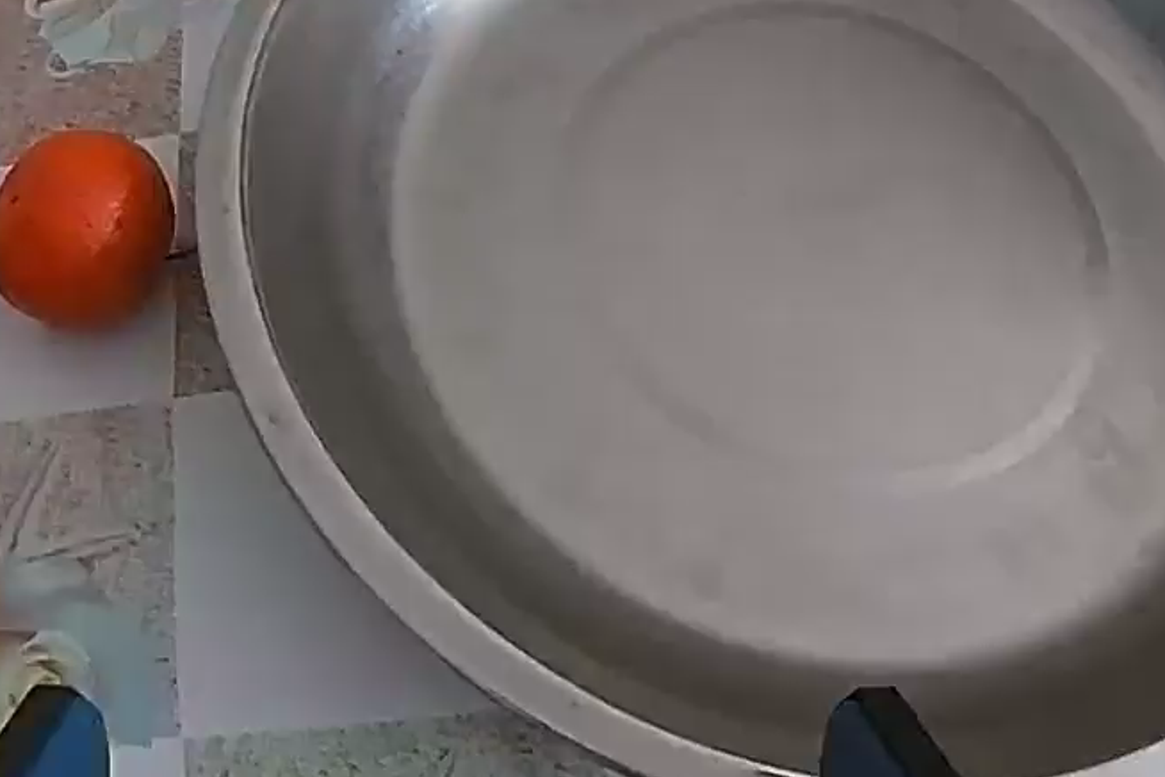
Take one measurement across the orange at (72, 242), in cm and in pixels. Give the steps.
Actual span ≈ 3.6 cm
Edge pixels: (38, 320), (120, 136)
Apparent span = sqrt((120 - 38)^2 + (320 - 136)^2) = 201 px
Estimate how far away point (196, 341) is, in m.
0.20
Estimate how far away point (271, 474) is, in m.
0.19
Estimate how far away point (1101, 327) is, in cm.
19.0
